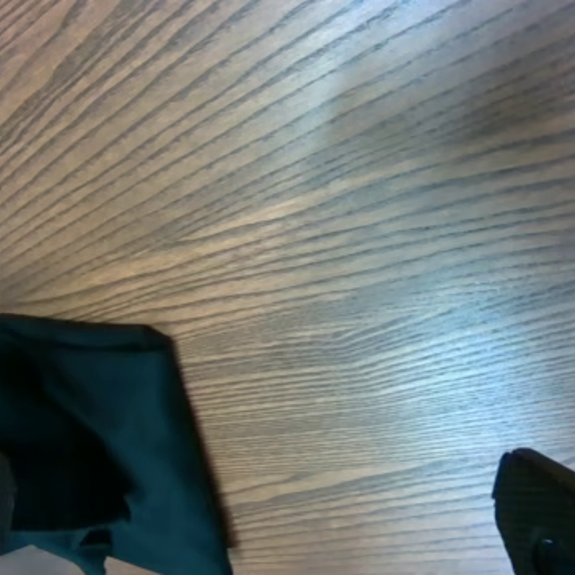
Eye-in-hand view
[INFO] fingertip approach offset of the black cloth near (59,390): 20.1 centimeters
[INFO] the black cloth horizontal side vs hand: Left
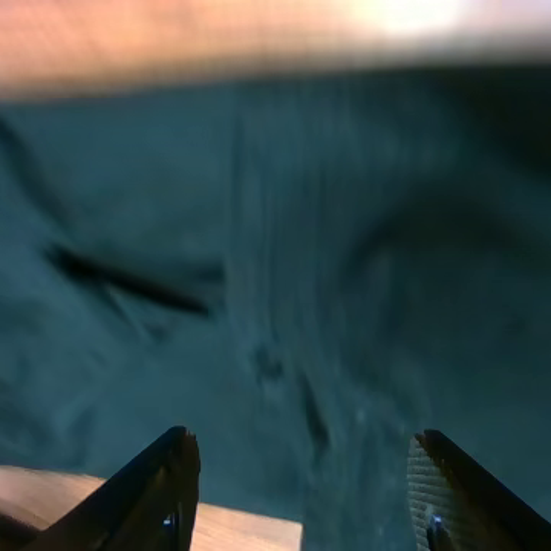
[INFO] fingertip approach offset of the black cloth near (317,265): 10.6 centimeters
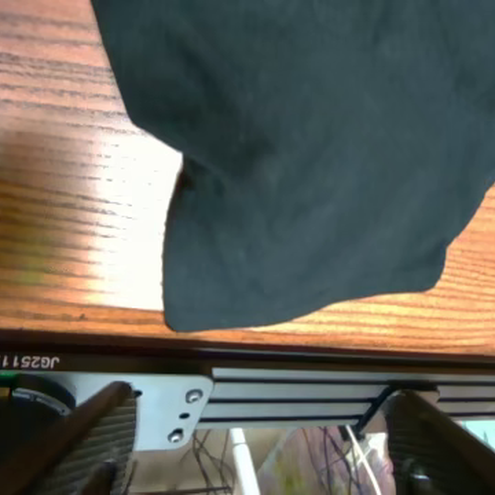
[INFO] fingertip approach offset of the black cloth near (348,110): 12.3 centimeters
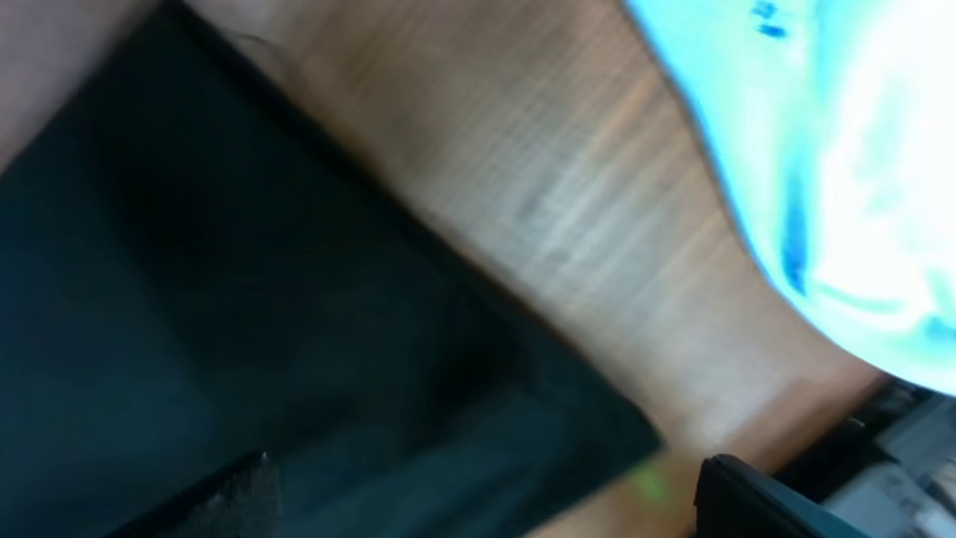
[INFO] fingertip approach offset of the black cloth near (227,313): 5.5 centimeters
